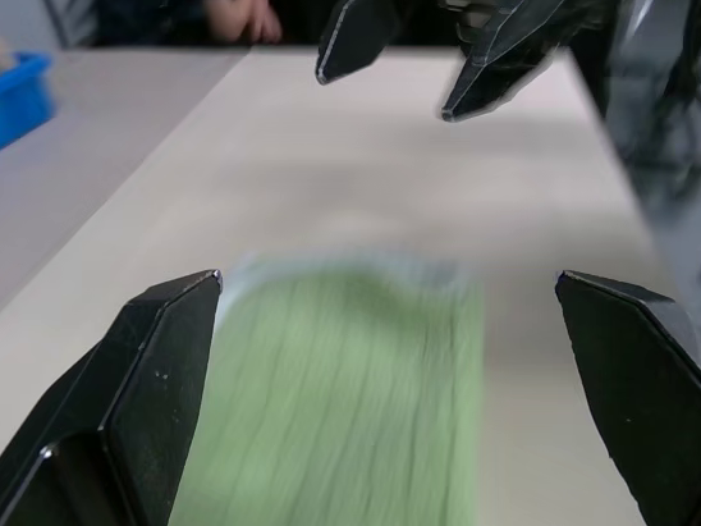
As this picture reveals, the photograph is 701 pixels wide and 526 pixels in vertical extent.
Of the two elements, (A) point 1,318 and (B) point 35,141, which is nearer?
(A) point 1,318

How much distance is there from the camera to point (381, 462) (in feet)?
0.69

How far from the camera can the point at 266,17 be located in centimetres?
100.8

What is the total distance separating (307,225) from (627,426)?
277 mm

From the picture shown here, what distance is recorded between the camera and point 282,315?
0.27m

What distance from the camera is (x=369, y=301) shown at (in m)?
0.28

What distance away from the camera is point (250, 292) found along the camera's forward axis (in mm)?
291

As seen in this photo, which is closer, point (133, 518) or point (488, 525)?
point (133, 518)

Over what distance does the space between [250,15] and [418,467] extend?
1.00 m

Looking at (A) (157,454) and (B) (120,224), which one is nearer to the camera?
(A) (157,454)

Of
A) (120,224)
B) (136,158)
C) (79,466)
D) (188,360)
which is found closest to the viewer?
(79,466)

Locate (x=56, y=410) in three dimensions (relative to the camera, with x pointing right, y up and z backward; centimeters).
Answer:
(-3.6, -1.8, -6.0)

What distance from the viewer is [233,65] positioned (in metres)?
0.63

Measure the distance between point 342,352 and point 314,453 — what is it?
0.06 meters

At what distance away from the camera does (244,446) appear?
0.21m

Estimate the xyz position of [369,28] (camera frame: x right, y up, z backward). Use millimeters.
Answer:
(7, 91, -195)

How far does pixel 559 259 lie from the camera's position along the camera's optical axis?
0.30m

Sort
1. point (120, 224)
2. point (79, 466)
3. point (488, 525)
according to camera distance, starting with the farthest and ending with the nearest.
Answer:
point (120, 224) > point (488, 525) > point (79, 466)

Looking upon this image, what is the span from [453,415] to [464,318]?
0.198ft

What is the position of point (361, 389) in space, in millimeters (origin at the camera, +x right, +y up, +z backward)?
(5, -60, -238)

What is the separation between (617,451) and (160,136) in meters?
0.48

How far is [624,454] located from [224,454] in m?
0.17

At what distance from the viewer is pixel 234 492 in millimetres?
201
